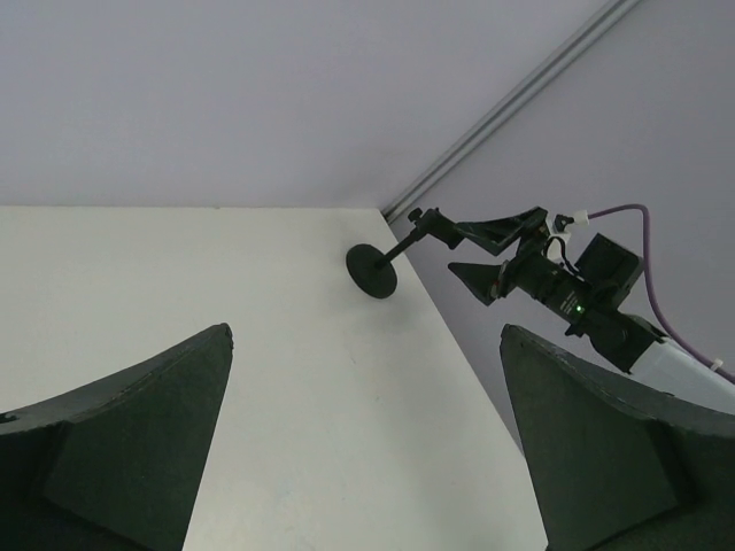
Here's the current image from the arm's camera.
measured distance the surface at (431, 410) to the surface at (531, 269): 28.5 cm
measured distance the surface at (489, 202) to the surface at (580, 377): 82.5 cm
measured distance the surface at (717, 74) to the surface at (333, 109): 55.9 cm
